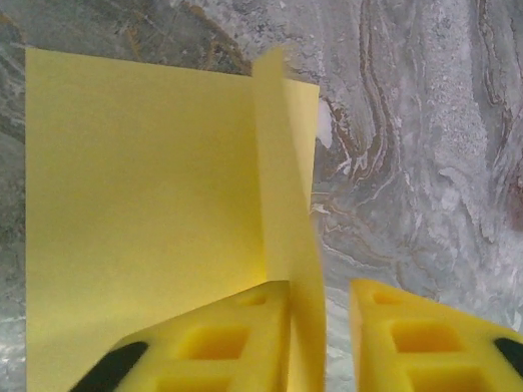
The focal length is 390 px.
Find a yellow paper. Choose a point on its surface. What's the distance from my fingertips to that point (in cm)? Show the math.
Where the fingertips would meet: at (317, 300), depth ≈ 9.3 cm
Yellow paper: at (144, 227), depth ≈ 11.5 cm
Forward = object depth - fingertip depth = 11.5 - 9.3 = 2.2 cm
Right of the fingertips ≈ -5.0 cm
Down from the fingertips ≈ -1.3 cm
Straight-line distance = √(forward² + right² + down²) = √(2.2² + (-5.0)² + (-1.3)²) = 5.6 cm
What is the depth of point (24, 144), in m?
0.095
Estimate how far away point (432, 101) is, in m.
0.220
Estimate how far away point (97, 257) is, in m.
0.108
